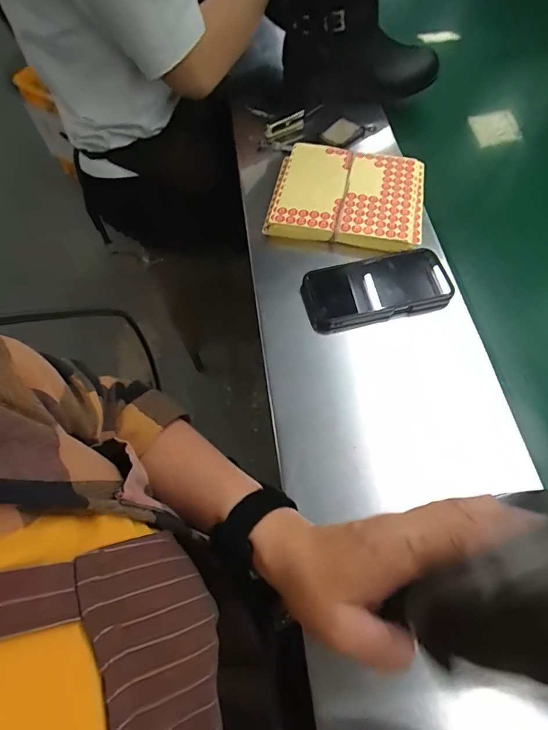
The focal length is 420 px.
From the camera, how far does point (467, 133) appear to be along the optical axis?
6.436 feet

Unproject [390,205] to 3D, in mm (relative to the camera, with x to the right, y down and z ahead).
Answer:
(151, -207, 552)

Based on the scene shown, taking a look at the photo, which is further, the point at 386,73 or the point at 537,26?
the point at 537,26

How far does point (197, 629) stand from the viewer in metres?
0.279

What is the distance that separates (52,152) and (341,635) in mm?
1910

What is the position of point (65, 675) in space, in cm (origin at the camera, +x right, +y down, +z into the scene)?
(-8.3, 12.3, 16.8)

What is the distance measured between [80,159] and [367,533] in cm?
77.7

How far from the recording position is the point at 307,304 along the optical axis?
0.506 meters

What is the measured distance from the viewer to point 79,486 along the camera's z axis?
0.217 m

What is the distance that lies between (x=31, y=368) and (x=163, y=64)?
0.622 m

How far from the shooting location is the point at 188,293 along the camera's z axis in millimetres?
977

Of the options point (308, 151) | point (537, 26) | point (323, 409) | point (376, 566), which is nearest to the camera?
point (376, 566)

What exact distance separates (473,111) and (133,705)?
2.296m

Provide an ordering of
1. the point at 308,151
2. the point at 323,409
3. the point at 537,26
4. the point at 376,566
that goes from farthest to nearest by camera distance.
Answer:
the point at 537,26 > the point at 308,151 > the point at 323,409 > the point at 376,566

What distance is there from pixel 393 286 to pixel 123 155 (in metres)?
0.522

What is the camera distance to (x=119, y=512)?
0.230 metres

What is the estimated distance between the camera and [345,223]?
0.534 meters

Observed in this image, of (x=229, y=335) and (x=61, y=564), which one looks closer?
(x=61, y=564)

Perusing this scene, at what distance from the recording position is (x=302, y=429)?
0.429 m

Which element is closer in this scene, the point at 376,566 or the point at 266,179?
the point at 376,566

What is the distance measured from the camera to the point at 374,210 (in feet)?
1.791

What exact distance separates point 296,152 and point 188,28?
0.696ft

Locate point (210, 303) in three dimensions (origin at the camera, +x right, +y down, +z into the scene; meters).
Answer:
(-0.151, -0.145, 1.007)
